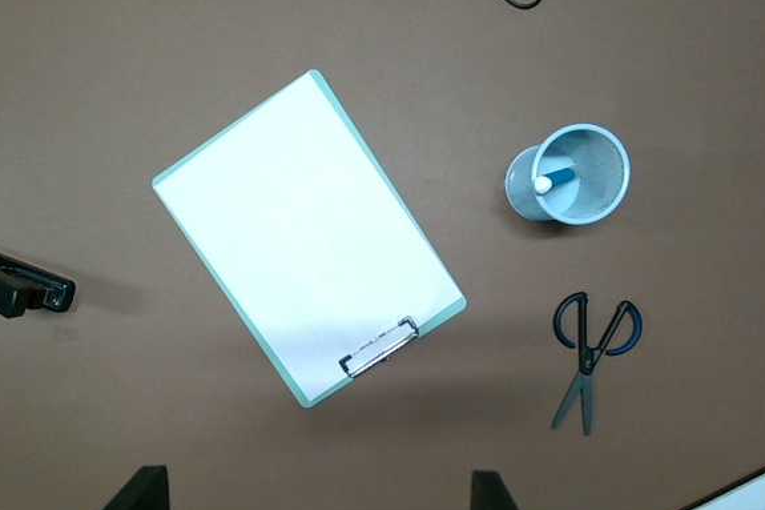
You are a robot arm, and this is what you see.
where's the clipboard at [285, 205] from the tool tip, lateral vertical and depth
I need it in metres.

left by 0.066m, up by 0.111m, forward by 0.422m

